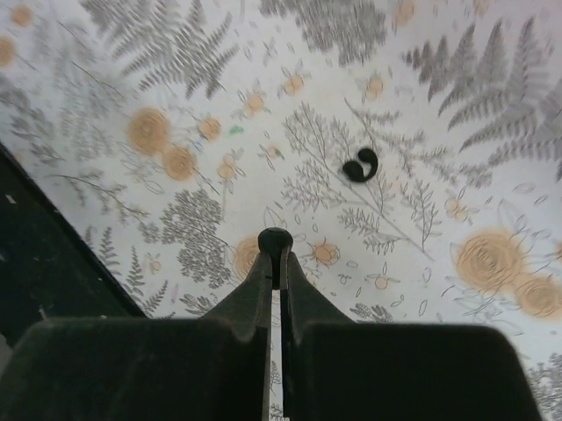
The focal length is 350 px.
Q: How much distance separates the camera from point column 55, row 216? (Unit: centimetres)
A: Roughly 32.1 centimetres.
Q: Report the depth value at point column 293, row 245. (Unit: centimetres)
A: Its depth is about 27.4 centimetres.
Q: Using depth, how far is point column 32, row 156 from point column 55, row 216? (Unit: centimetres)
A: 6.1 centimetres
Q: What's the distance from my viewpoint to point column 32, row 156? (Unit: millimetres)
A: Approximately 322 millimetres.
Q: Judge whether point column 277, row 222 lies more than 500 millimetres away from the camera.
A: No
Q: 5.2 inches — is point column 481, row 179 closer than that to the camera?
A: No
